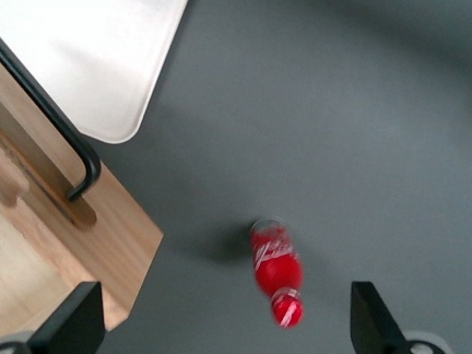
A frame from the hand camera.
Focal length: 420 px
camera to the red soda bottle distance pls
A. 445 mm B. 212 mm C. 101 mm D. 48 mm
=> A.
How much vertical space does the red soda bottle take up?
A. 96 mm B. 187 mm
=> B.
